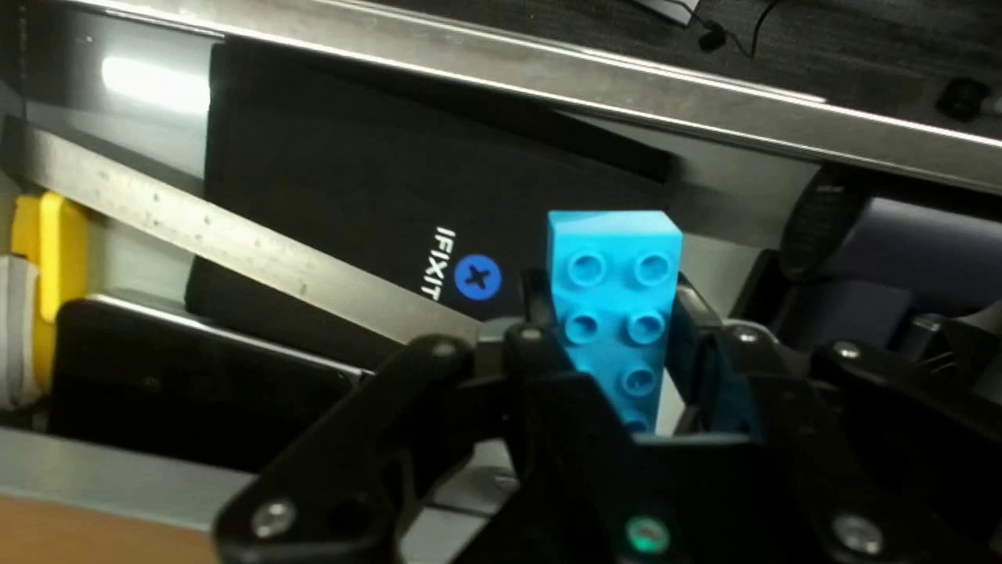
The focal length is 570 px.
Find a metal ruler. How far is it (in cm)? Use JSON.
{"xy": [53, 163], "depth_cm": 27.9}
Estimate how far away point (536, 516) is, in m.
0.08
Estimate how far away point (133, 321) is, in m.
0.30
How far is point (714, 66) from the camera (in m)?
1.08
